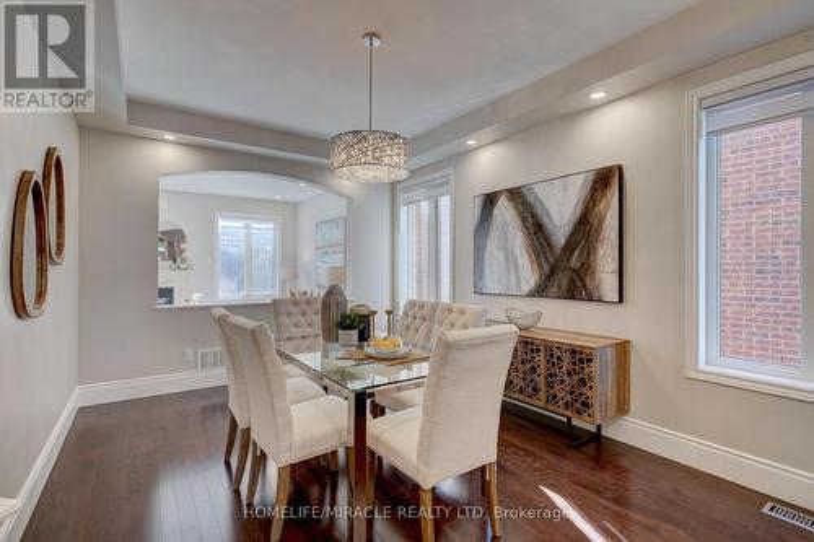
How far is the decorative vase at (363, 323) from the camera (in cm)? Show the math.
Edges: (356, 303), (367, 341)
Physical span ≈ 28.8 cm
Span in pixels = √((367 − 356)² + (341 − 303)²) = 40 px
Focal length ≈ 410 px
Distance from the camera = focal length × physical span / span in pixels = 410 × 28.8 / 40 = 295.2 cm
